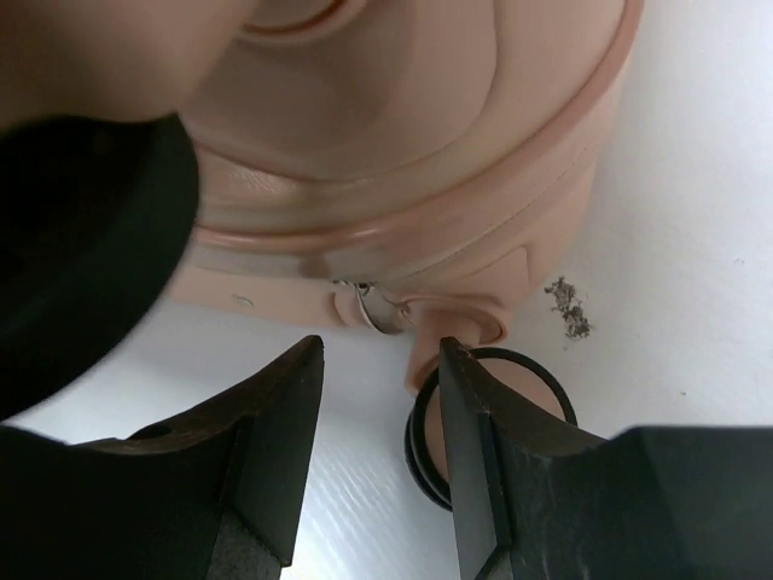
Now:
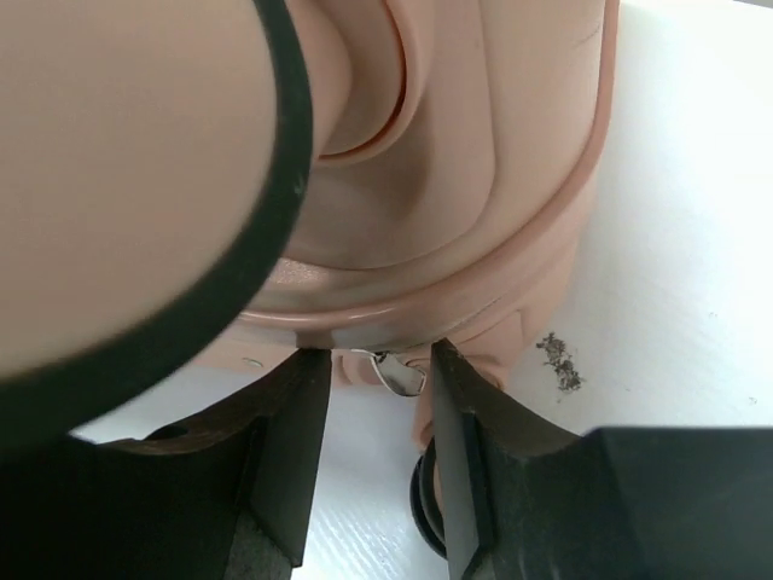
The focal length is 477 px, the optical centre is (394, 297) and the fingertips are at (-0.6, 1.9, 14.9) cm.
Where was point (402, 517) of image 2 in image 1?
[394, 459]
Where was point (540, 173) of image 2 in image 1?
[552, 72]
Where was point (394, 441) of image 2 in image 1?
[387, 385]
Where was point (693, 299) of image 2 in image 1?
[719, 244]
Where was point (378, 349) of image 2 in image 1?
[361, 280]
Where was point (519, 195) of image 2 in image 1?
[525, 96]
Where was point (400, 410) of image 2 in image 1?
[393, 352]
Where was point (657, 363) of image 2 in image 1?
[674, 311]
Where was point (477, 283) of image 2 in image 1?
[473, 205]
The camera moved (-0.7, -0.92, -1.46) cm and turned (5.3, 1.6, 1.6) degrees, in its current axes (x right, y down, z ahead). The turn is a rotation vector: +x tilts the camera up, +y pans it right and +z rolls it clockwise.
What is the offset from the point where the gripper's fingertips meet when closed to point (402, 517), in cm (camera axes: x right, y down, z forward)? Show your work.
In image 1: (394, 459)
Lens distortion: small
Corrected for the turn = (394, 459) rotated by (-5.3, -1.6, -1.6) degrees = (386, 510)
Shift in x = 386 − 402 = -16 px
Pixels from centre = 386 − 394 = -8 px
Depth = (focal length × move right − pixels from centre × move ahead) ÷ shift = (477 × (-0.7) − (-8) × (-1.46)) ÷ (-16) = (-333.9 − 11.68) ÷ (-16) = -345.58 ÷ (-16) = 21.6 cm
Right of the camera = (x − centre x) × depth ÷ focal length = (402 − 394) × 21.6 ÷ 477 = 0.4 cm
Down from the camera = (y − centre y) × depth ÷ focal length = (517 − 297) × 21.6 ÷ 477 = 10.0 cm
From the fingertips = (right, down, depth) − fingertips = (0.4, 10.0, 21.6) − (-0.6, 1.9, 14.9) = (1.0, 8.1, 6.7) cm
Between the fingers? no
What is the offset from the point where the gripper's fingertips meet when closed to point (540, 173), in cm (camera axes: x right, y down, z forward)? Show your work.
In image 1: (552, 72)
Lens distortion: small
Corrected for the turn = (552, 72) rotated by (-5.3, -1.6, -1.6) degrees = (526, 122)
Shift in y = 122 − 173 = -51 px
Pixels from centre = 122 − 297 = -175 px
Depth = (focal length × move down − pixels from centre × move ahead) ÷ shift = (477 × (-0.92) − (-175) × (-1.46)) ÷ (-51) = (-438.84 − 255.5) ÷ (-51) = -694.34 ÷ (-51) = 13.6 cm
Right of the camera = (x − centre x) × depth ÷ focal length = (540 − 394) × 13.6 ÷ 477 = 4.2 cm
Down from the camera = (y − centre y) × depth ÷ focal length = (173 − 297) × 13.6 ÷ 477 = -3.5 cm
From the fingertips = (right, down, depth) − fingertips = (4.2, -3.5, 13.6) − (-0.6, 1.9, 14.9) = (4.8, -5.4, -1.3) cm
Between the fingers? no
